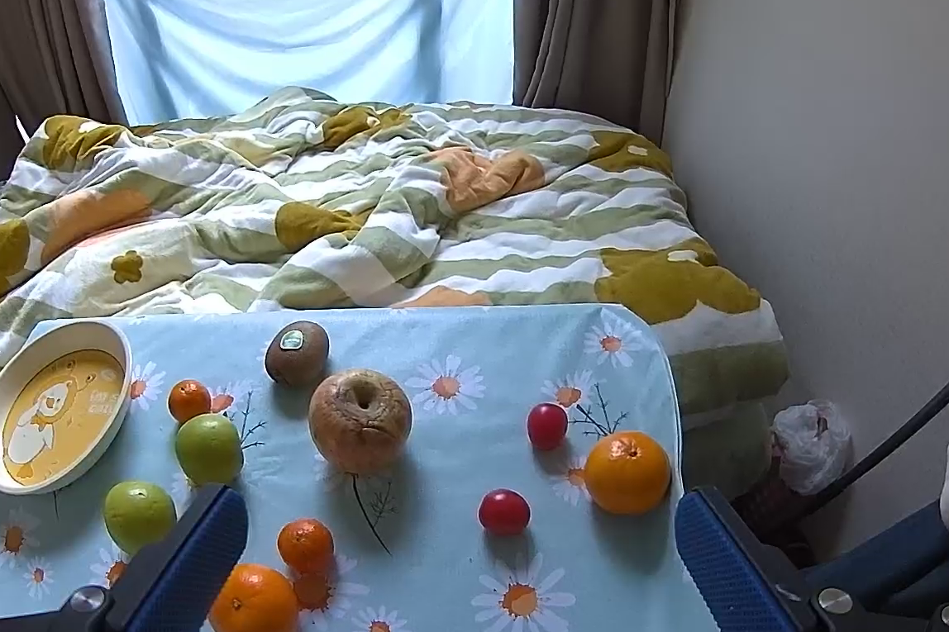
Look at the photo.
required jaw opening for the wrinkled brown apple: 7.0 centimetres
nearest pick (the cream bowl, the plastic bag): The cream bowl
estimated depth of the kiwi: 39.3 centimetres
